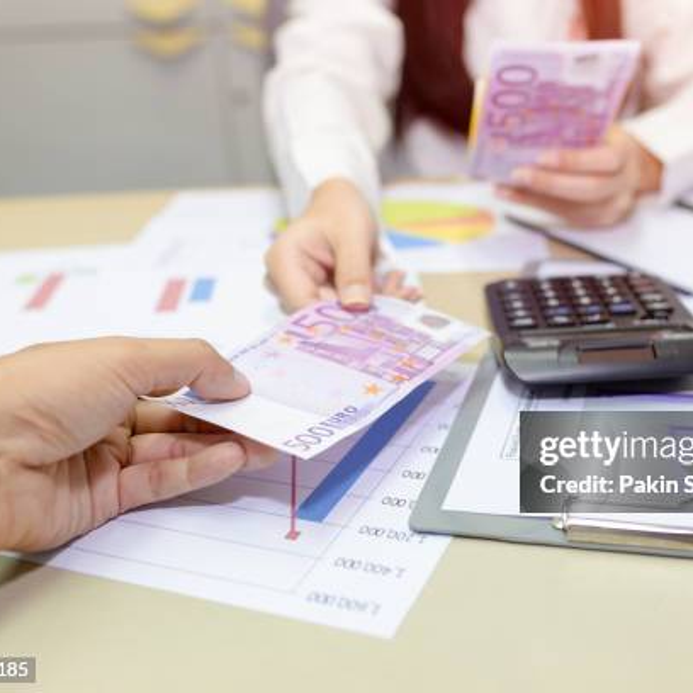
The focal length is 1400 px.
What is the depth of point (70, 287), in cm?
88.6
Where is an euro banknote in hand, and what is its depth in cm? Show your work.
Position in the image: (332, 372)
Edge pixels: (185, 413), (478, 328)
Apparent span = √((478 - 185)² + (413 - 328)²) = 305 px
Real span ≈ 14.9 cm
Distance from the camera = focal length × real span / apparent span = 1400 × 14.9 / 305 = 68.4 cm
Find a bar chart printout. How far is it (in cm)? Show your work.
Position in the image: (325, 544)
Edge pixels: (36, 557), (416, 493)
Apparent span = √((416 - 36)² + (557 - 493)²) = 385 px
Real span ≈ 16.9 cm
Distance from the camera = focal length × real span / apparent span = 1400 × 16.9 / 385 = 61.5 cm
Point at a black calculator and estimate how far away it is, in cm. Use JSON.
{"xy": [598, 330], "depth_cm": 72.2}
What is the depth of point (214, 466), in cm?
62.4
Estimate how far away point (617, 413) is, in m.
0.674
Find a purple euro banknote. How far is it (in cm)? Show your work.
Position in the image: (547, 101)
Edge pixels: (471, 146), (637, 46)
Apparent span = √((637 - 471)² + (146 - 46)²) = 194 px
Real span ≈ 12.3 cm
Distance from the camera = focal length × real span / apparent span = 1400 × 12.3 / 194 = 88.8 cm
